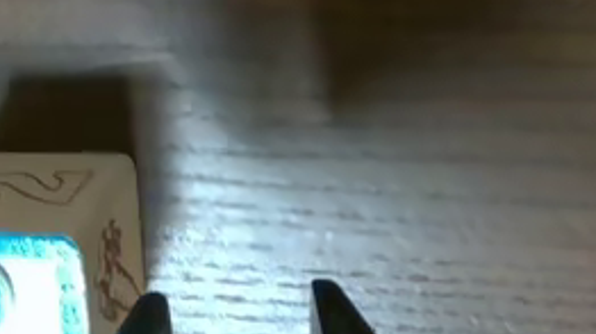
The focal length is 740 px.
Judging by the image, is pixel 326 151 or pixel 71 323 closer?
pixel 71 323

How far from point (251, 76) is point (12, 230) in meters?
0.045

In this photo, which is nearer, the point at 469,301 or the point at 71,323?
the point at 71,323

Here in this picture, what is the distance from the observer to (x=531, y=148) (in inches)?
4.83

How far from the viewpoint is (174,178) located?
127 millimetres

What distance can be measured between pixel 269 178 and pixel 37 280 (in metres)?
0.043

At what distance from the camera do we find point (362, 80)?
0.119m

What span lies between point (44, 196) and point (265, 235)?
1.56 inches

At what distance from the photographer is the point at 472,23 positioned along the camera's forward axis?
115 millimetres

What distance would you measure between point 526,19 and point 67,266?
0.077 meters

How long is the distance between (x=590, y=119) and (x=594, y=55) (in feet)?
0.034

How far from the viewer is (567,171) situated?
0.124m

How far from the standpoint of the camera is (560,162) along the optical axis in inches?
4.86

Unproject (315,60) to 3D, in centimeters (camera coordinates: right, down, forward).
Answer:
(0.3, -1.7, 11.8)

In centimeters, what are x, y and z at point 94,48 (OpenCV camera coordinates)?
(-3.4, -2.0, 11.8)

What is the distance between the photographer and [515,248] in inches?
5.09

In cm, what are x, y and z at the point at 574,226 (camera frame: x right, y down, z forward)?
(4.5, 0.9, 12.7)

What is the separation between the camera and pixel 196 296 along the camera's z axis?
5.30 inches

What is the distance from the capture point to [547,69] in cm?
11.8

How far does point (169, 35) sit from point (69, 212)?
0.034 m

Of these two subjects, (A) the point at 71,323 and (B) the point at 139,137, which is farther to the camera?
(B) the point at 139,137
